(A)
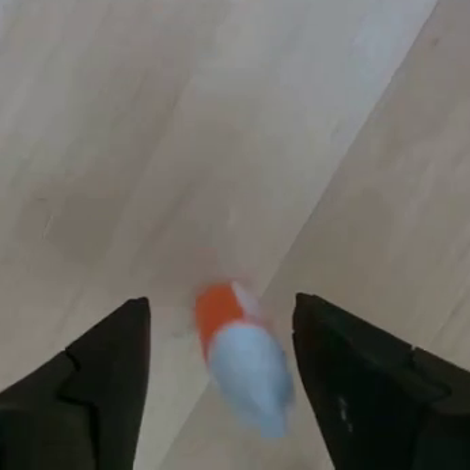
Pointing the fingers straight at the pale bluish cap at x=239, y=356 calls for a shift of 4 millimetres to the right and 7 millimetres down.
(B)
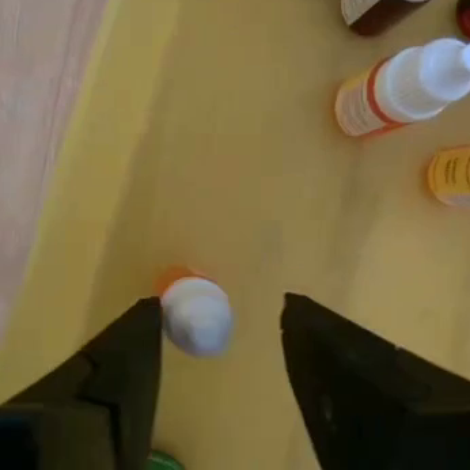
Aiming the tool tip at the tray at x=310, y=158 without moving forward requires 33 millimetres to the right and 29 millimetres up.
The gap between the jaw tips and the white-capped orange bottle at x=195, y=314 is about 10 millimetres.
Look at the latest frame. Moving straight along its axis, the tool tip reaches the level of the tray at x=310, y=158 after 44 millimetres.
